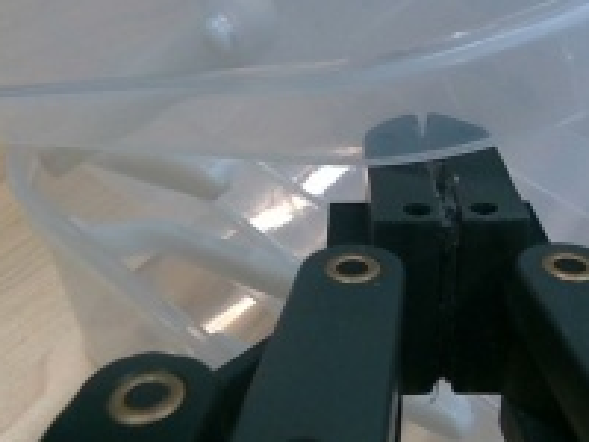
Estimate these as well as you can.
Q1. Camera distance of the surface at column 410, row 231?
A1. 8.5 cm

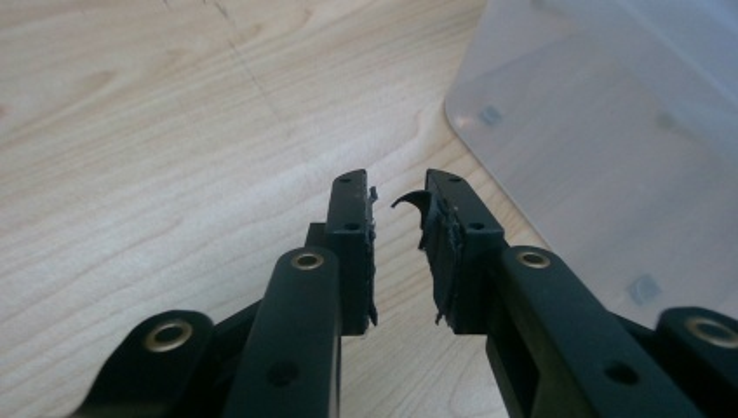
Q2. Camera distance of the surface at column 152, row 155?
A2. 18.0 cm

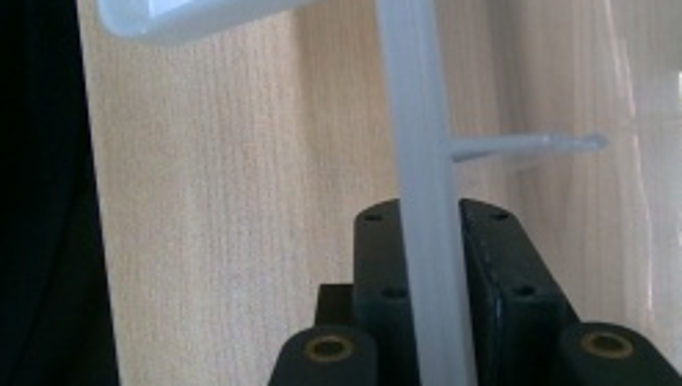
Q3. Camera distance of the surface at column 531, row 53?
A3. 15.5 cm

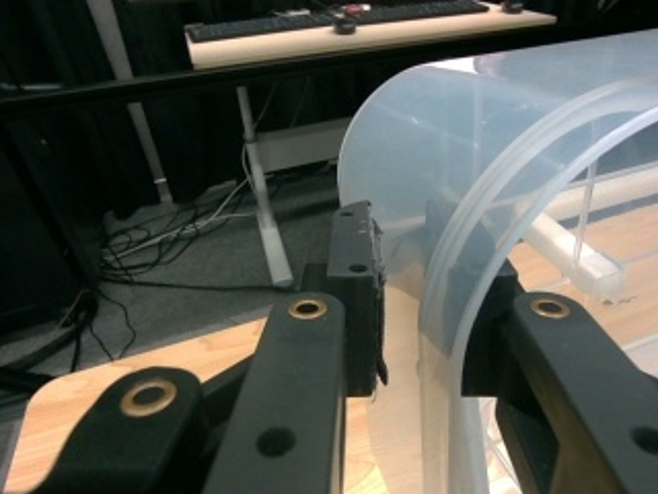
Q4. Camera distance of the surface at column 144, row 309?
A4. 150.1 cm

